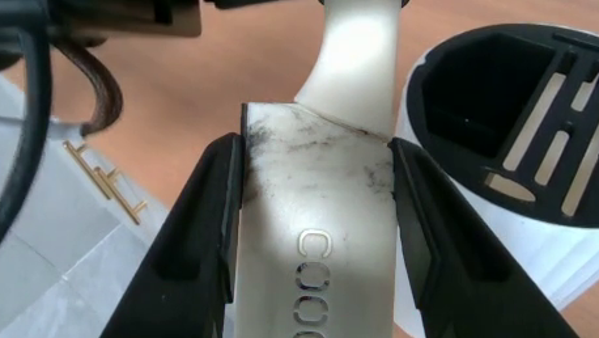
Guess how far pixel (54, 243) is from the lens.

1.232 metres.

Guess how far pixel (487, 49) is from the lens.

0.261 metres.

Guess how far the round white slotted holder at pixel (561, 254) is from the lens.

0.203 metres.

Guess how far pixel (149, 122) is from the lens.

0.558 metres.

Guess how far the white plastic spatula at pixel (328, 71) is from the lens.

0.129 metres.

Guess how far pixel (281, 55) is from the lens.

0.611 metres.

